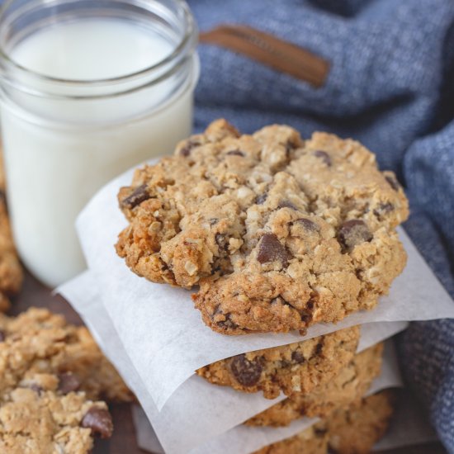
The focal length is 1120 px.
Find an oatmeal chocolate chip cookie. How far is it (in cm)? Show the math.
Position in the image: (267, 226)
Opposite edges: (126, 216), (396, 236)
Size in pixels = sqrt((396 - 126)^2 + (236 - 216)^2) = 271 px
True size: about 7.9 cm
Distance from the camera = focal length * true size / size in pixels = 1120 * 7.9 / 271 = 32.6 cm
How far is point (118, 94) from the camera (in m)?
0.367
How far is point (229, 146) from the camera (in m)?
0.364
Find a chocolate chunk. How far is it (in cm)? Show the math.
Position in the image: (271, 250)
Opposite edges: (261, 239), (287, 265)
Size in pixels = sqrt((287 - 261)^2 + (265 - 239)^2) = 37 px
True size: about 1.0 cm
Distance from the camera = focal length * true size / size in pixels = 1120 * 1.0 / 37 = 30.3 cm
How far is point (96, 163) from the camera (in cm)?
38.6
